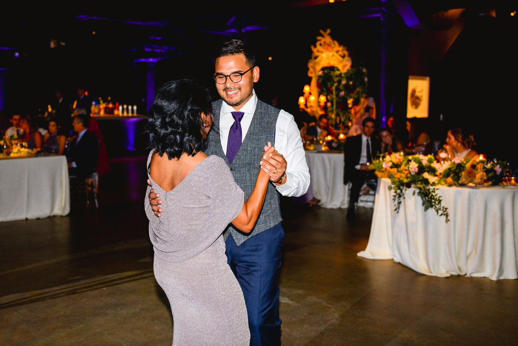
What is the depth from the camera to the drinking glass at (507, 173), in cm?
392.0
